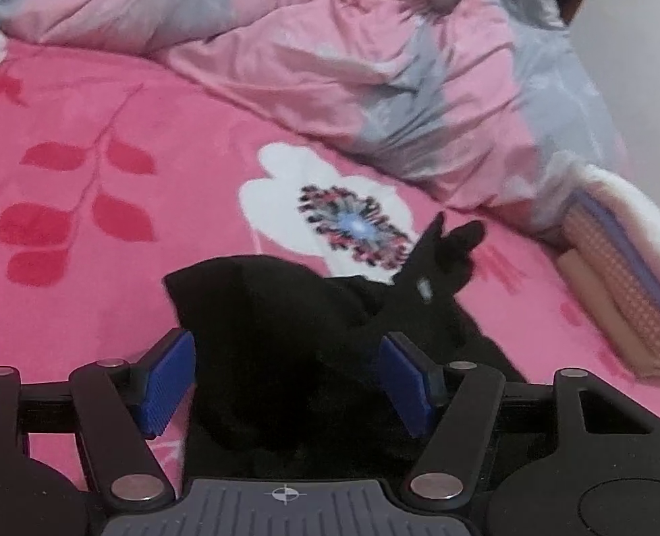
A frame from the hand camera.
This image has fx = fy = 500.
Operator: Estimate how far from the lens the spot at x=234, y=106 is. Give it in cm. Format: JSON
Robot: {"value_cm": 55.3}
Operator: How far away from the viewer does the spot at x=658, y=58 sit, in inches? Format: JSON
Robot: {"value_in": 56.6}
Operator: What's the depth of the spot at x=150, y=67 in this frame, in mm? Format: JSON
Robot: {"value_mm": 512}
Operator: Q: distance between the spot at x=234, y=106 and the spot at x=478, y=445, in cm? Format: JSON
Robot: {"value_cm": 54.1}
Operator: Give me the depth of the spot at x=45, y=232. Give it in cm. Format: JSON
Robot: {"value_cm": 25.4}
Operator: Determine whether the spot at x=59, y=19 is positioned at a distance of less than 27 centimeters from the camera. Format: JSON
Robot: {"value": false}
